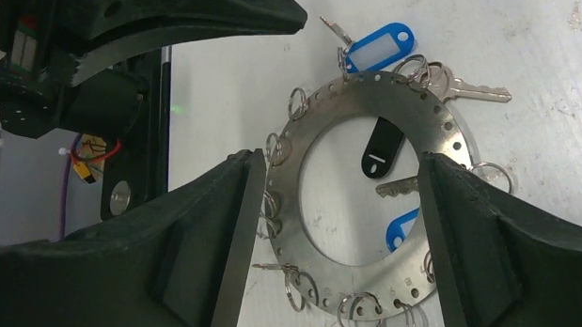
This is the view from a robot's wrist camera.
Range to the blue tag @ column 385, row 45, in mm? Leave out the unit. 251
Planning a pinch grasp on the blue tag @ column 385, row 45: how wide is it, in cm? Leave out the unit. 2.1
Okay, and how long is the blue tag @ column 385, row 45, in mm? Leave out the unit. 47
